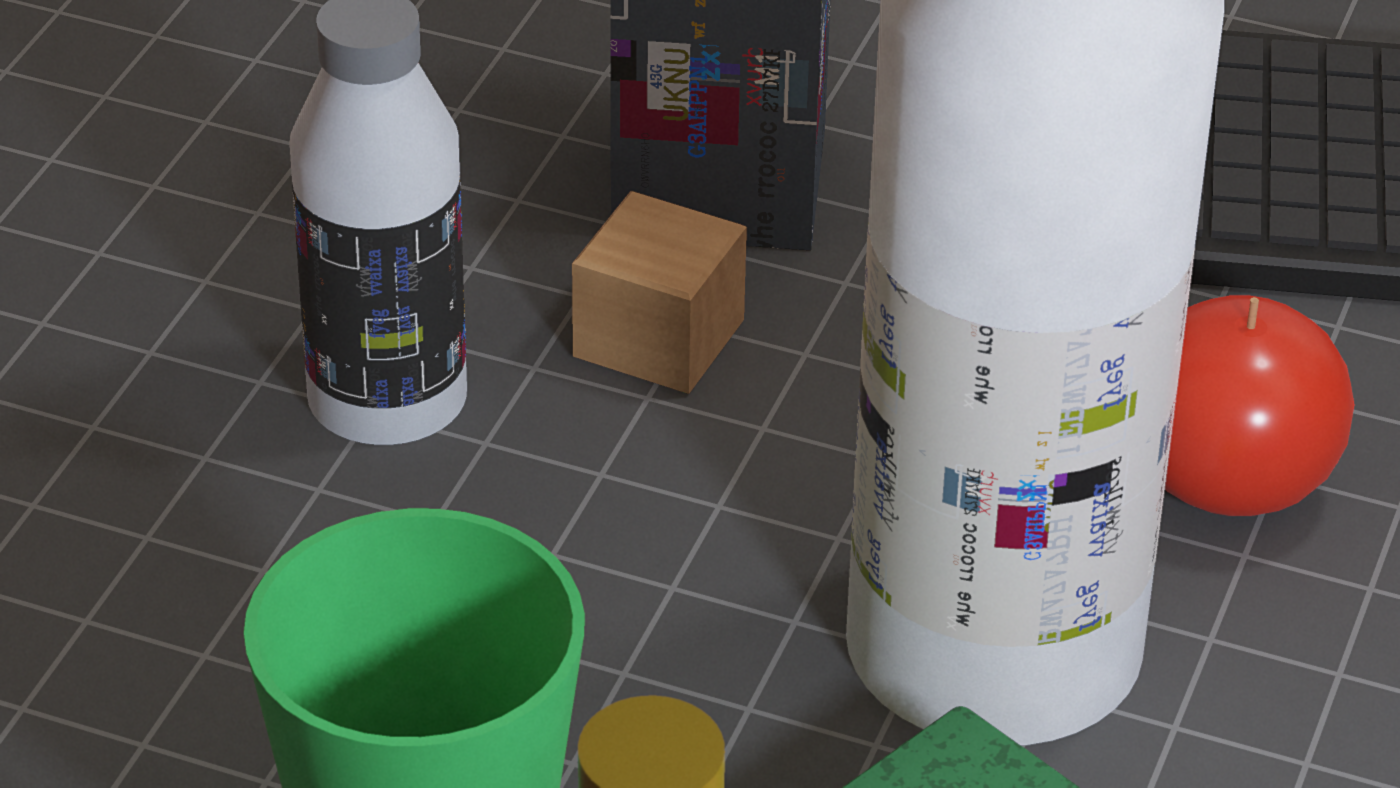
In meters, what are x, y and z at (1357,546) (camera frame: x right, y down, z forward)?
(0.200, 0.046, 1.170)

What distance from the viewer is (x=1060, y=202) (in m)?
0.975

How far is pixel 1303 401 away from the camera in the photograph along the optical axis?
3.741ft

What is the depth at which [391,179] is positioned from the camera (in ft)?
3.718

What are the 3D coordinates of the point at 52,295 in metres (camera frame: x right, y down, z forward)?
(-0.211, -0.032, 1.252)

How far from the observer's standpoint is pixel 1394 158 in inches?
50.79

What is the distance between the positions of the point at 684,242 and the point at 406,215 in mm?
108

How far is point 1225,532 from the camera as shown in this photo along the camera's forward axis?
1174 mm

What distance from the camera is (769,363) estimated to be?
4.040ft

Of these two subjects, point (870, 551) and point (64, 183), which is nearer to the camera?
point (870, 551)

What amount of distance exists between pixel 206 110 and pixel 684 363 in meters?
0.223

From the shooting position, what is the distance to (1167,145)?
3.203 feet

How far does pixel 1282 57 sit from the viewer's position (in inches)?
52.48

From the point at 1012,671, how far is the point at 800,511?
118 millimetres

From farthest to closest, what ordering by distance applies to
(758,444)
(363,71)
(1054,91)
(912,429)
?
(758,444), (363,71), (912,429), (1054,91)

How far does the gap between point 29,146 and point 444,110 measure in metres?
0.224

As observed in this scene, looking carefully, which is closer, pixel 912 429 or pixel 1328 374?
pixel 912 429
